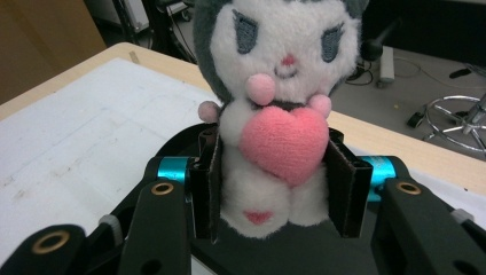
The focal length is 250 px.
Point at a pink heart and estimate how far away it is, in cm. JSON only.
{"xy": [284, 140], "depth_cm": 7.6}
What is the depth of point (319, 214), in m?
0.092
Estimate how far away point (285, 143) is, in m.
0.076
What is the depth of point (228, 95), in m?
0.090
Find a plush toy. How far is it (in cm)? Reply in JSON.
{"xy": [277, 46], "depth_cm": 7.4}
